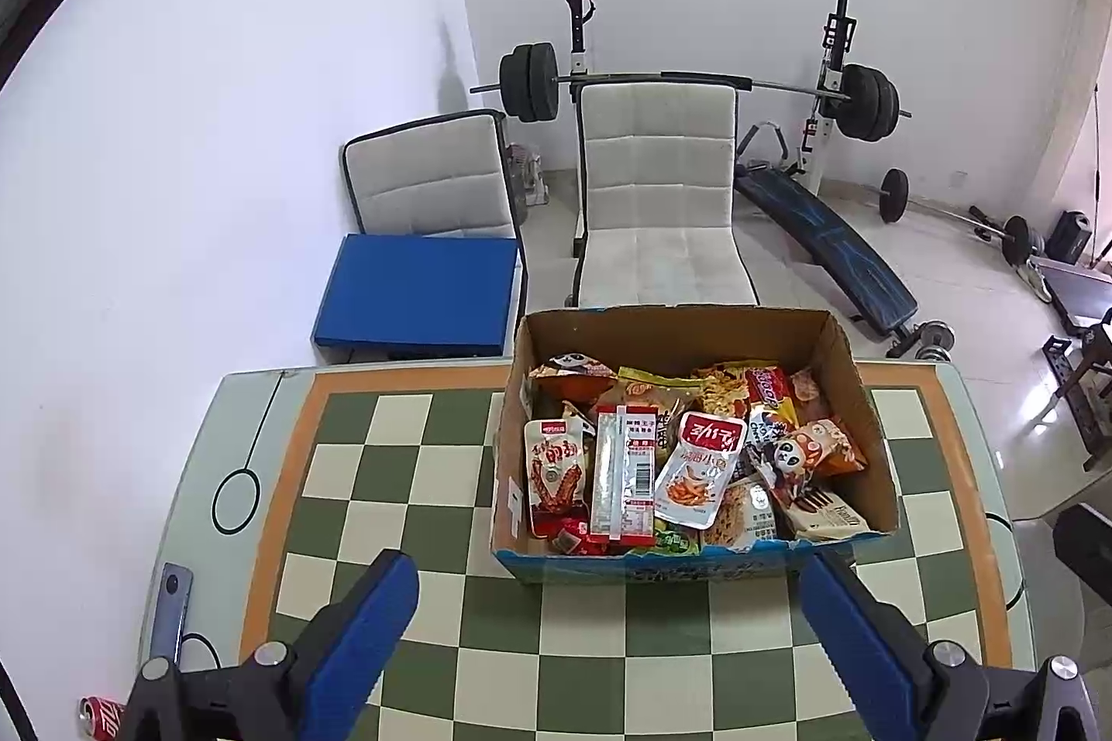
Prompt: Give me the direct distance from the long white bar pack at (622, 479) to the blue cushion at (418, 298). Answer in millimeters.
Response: Roughly 699 millimeters in a straight line.

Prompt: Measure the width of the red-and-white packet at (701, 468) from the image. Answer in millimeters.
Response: Best guess: 60 millimeters.

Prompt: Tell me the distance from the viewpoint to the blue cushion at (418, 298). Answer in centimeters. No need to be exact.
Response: 90 centimeters from the camera.

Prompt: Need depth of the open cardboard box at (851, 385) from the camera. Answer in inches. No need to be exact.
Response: Close to 16 inches.

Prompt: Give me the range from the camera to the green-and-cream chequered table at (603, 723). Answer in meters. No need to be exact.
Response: Somewhere near 0.34 meters.

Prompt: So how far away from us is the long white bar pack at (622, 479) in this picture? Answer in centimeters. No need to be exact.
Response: Depth: 41 centimeters.

